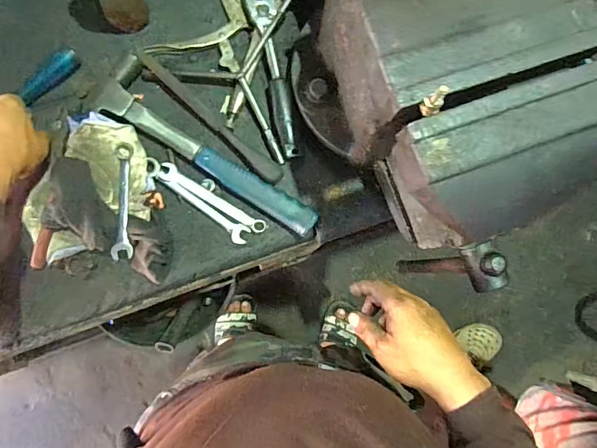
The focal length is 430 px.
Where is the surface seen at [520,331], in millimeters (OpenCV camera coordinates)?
(664, 321, 1275)

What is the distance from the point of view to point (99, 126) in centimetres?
53.4

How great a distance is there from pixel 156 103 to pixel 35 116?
0.14 m

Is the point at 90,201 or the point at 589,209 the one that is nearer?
the point at 90,201

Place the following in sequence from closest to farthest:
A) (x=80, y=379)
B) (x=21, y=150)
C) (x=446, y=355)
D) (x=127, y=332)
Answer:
(x=446, y=355), (x=21, y=150), (x=127, y=332), (x=80, y=379)

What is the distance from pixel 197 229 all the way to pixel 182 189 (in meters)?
0.06

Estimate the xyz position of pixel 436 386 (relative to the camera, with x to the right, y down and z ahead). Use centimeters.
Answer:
(13.2, 15.4, 41.0)

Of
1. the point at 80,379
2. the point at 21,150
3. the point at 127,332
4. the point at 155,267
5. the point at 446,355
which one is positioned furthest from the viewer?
the point at 80,379

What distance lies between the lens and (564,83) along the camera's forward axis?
13.33 inches

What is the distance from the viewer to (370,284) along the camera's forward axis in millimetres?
493

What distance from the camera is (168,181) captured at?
22.37 inches

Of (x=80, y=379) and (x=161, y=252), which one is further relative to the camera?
(x=80, y=379)

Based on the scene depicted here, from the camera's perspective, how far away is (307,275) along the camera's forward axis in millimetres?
1274

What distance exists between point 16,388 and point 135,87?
964 millimetres

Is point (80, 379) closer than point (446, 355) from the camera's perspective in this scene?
No

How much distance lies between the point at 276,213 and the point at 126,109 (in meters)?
0.23

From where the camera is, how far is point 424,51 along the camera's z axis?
34.1 centimetres

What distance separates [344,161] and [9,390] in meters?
1.10

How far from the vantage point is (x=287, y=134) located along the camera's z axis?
0.58 meters

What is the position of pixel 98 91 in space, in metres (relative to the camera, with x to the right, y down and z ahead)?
(-0.254, -0.169, 0.559)

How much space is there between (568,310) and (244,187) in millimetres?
1216

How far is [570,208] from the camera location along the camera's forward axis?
128.0cm

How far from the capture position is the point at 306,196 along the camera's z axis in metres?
0.59
